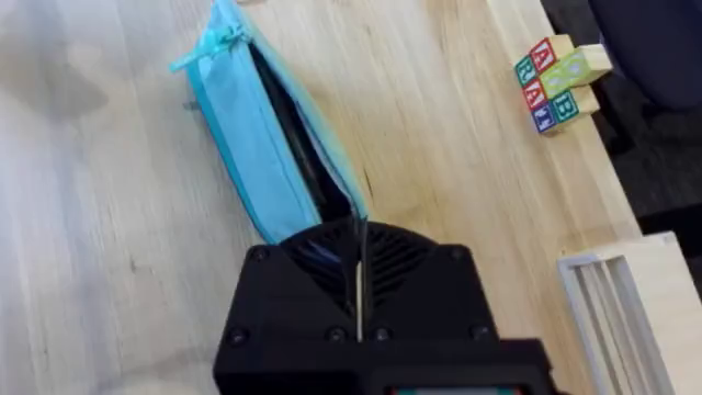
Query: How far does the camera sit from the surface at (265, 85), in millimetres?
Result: about 288 millimetres
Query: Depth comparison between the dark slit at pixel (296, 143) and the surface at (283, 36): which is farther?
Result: the surface at (283, 36)
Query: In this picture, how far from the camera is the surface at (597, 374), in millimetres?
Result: about 402 millimetres
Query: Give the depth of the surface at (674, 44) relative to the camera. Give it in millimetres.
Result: about 1257 millimetres
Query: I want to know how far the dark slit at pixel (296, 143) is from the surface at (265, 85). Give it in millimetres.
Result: about 47 millimetres
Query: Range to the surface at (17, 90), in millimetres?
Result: about 321 millimetres
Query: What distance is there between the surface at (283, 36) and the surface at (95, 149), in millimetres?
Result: about 201 millimetres
